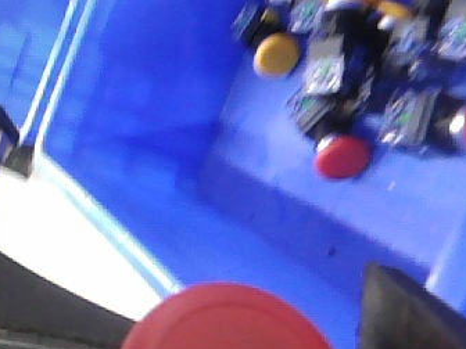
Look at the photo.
> Determine the physical width of the yellow button at (x=276, y=58). No need to be exact. Answer in a sentence.
The estimated width of the yellow button at (x=276, y=58) is 4cm.
